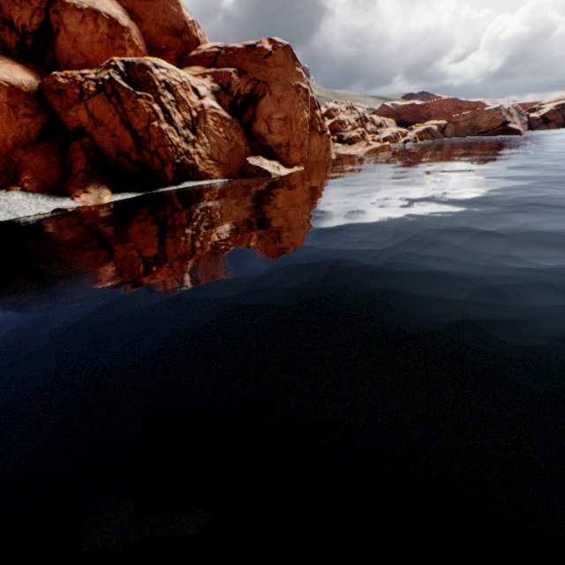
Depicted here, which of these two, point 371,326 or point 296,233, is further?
point 296,233

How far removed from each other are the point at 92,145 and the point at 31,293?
30854 mm

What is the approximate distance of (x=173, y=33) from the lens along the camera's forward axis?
46.4 m

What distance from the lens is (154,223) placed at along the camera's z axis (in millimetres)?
23688

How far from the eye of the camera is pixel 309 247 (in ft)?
55.3

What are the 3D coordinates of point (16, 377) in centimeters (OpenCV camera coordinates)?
(-845, 301, 897)

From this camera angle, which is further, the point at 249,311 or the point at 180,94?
the point at 180,94

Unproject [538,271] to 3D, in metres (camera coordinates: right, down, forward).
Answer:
(11.43, -0.49, 12.59)

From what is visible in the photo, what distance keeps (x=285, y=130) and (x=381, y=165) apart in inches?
679

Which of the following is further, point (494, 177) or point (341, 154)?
point (341, 154)

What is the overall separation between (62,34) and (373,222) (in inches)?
2021

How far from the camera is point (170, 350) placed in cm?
963

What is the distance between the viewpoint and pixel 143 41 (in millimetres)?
43438

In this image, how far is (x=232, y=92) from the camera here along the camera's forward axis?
4525cm

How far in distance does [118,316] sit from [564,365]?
49.8 feet

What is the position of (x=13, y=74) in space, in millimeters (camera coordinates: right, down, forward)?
(-32740, -25321, 34406)

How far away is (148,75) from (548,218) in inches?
1793

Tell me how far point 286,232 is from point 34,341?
14320 mm

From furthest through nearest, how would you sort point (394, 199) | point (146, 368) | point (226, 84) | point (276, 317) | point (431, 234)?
point (226, 84) → point (394, 199) → point (431, 234) → point (276, 317) → point (146, 368)

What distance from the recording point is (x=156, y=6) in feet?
144

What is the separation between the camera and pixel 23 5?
37719 millimetres

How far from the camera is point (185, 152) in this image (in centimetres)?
4019

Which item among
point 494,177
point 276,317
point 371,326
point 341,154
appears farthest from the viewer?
point 341,154
